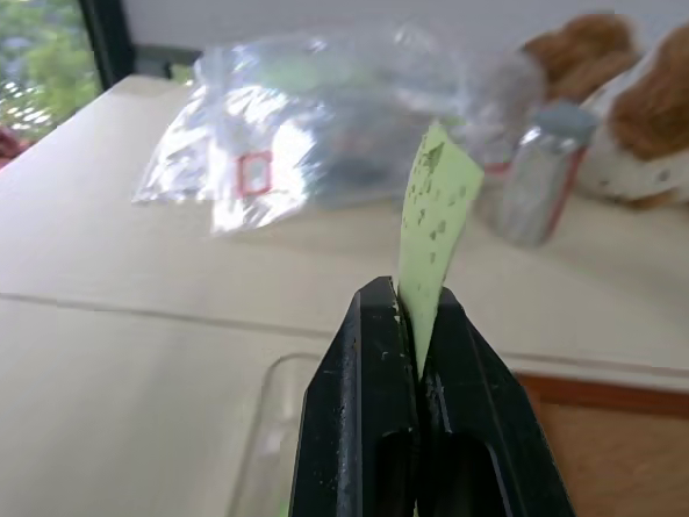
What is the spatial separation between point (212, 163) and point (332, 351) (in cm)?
35.5

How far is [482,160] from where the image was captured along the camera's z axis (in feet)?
1.200

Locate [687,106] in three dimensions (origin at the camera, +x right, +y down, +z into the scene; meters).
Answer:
(0.239, -0.106, 0.309)

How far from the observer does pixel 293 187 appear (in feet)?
1.195

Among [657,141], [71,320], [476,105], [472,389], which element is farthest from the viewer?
[476,105]

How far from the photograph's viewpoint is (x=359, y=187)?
0.362 meters

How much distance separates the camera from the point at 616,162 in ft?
1.154

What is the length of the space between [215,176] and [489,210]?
23.7cm

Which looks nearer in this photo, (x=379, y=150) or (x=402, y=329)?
(x=402, y=329)

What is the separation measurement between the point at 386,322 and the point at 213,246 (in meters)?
0.305

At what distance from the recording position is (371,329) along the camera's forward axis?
0.072 metres

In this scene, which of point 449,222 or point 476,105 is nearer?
point 449,222

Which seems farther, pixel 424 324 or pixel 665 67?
pixel 665 67

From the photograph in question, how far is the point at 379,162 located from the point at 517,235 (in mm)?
126

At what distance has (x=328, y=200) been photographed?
1.167 feet

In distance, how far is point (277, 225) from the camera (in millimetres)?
374

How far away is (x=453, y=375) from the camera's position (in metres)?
0.064

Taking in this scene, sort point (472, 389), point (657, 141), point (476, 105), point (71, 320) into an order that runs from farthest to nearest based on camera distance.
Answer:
point (476, 105) → point (657, 141) → point (71, 320) → point (472, 389)

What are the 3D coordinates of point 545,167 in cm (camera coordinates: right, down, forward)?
(14.0, -6.3, 31.5)

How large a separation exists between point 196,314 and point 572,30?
425 millimetres

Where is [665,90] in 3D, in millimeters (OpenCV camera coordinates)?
(226, -119, 314)

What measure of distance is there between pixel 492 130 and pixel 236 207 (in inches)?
8.61

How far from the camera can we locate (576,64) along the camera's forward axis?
0.424 metres
